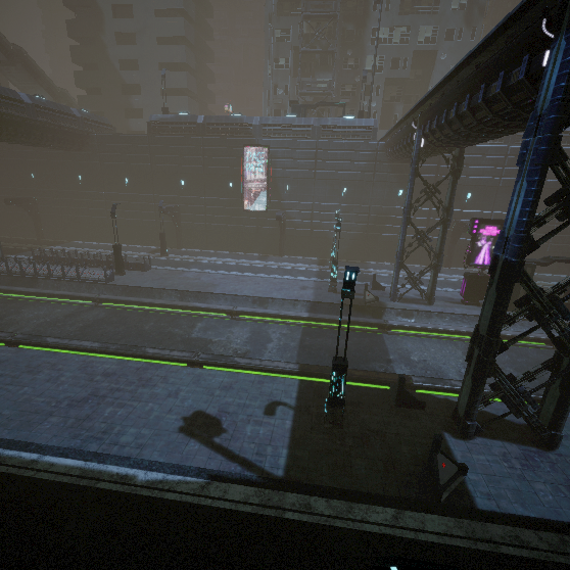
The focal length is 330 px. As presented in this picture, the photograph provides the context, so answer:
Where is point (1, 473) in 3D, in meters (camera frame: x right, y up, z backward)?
(-7.68, -5.12, -8.58)

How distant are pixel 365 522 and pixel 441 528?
6.05 feet

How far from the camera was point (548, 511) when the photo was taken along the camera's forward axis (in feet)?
26.9

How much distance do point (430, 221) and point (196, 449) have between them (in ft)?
106

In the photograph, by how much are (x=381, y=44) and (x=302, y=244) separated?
92.8 feet

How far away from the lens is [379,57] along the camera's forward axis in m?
43.3

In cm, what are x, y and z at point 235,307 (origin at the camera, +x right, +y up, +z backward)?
(-336, -160, -2209)

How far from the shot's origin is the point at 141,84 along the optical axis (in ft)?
157

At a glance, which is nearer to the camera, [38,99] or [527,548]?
[527,548]

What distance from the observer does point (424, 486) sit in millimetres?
8750

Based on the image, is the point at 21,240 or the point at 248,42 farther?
the point at 248,42

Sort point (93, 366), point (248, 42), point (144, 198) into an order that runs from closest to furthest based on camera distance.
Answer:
point (93, 366) < point (144, 198) < point (248, 42)

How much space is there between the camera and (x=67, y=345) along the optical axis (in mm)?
16218

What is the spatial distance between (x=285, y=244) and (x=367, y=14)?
30803 mm

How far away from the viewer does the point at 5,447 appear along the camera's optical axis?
9.41 metres

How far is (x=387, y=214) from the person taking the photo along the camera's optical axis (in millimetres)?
34619

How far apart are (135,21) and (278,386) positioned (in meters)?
54.8

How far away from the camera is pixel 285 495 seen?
829 cm

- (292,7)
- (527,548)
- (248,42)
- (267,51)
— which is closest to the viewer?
(527,548)

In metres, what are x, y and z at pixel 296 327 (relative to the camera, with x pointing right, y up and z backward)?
(0.77, -2.81, -21.23)

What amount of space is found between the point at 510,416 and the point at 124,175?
40554 mm

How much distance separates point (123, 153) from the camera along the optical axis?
36.8 meters
